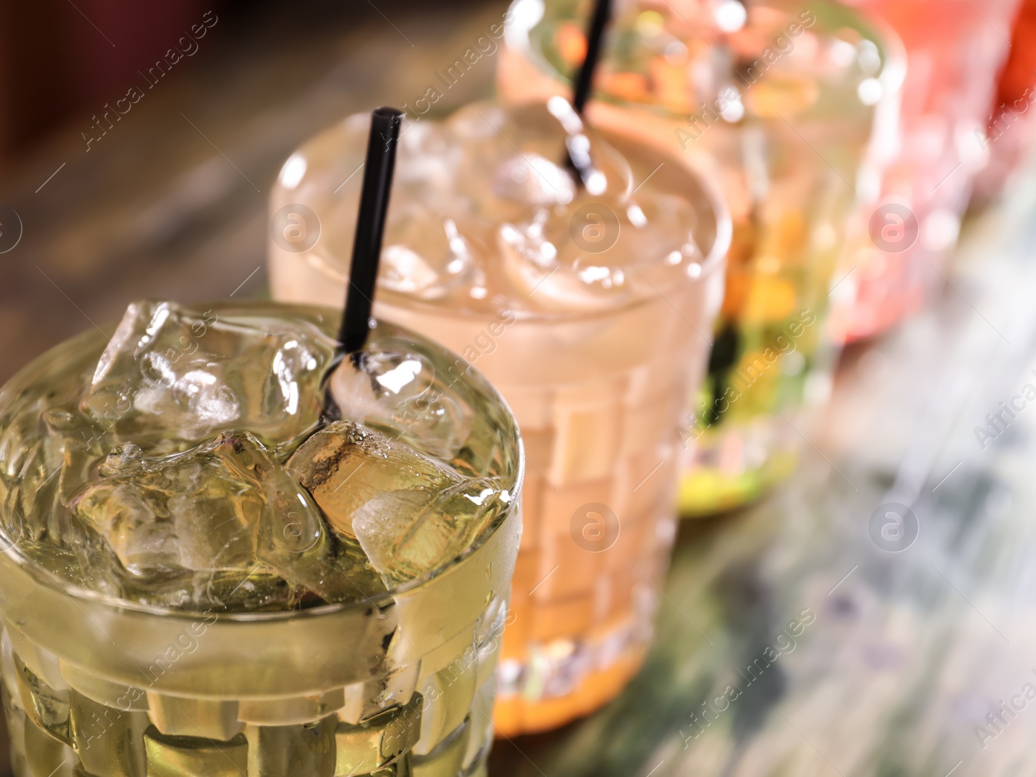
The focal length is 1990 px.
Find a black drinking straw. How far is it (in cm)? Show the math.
Location: (369, 227)
Endpoints: (350, 352), (389, 107)
Apparent size = √((389 − 350)² + (352 − 107)²) = 248 px
Real size ≈ 3.8 cm
Distance from the camera = focal length × real size ÷ apparent size = 1990 × 3.8 ÷ 248 = 30.5 cm
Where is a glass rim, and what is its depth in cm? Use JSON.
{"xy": [94, 595], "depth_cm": 26.6}
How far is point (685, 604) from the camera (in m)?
0.403
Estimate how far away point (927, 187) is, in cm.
49.9
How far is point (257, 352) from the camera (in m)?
0.314
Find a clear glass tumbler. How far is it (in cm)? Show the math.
Location: (546, 347)
Endpoints: (469, 107), (637, 667)
Apparent size = √((637 − 469)² + (667 − 107)²) = 585 px
Real size ≈ 10.6 cm
Distance from the camera = focal length × real size ÷ apparent size = 1990 × 10.6 ÷ 585 = 36.1 cm
